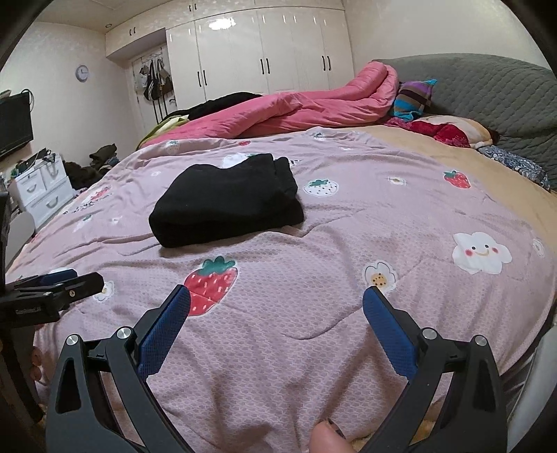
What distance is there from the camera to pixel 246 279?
0.185m

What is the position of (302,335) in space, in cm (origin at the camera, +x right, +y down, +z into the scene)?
(1.7, 7.2, 13.1)

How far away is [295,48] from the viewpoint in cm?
199.0

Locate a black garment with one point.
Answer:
(226, 202)

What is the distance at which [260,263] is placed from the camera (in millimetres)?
202

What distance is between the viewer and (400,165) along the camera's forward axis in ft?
1.277

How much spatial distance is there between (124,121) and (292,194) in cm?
353.8

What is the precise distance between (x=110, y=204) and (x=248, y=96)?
1.038 m

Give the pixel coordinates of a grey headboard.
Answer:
[487,91]

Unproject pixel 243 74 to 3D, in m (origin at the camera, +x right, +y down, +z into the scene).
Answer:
(-0.412, -1.912, 2.136)

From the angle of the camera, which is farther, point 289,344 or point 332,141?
point 332,141

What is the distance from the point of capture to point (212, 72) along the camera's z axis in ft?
6.739

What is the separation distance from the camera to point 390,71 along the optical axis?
42.93 inches

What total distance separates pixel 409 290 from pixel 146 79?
3768 millimetres

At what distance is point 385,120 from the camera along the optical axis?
1.084 m

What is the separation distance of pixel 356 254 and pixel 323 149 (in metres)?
0.463

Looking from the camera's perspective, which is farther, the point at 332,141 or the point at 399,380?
the point at 332,141

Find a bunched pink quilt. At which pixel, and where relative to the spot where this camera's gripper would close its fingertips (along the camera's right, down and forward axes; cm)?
(306,105), offset (16.0, -70.2, 88.0)

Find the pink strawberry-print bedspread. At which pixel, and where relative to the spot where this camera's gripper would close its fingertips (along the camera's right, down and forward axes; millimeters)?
(348, 216), offset (88, -51, 126)

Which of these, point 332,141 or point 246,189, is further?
point 332,141

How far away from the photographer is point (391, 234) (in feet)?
0.638
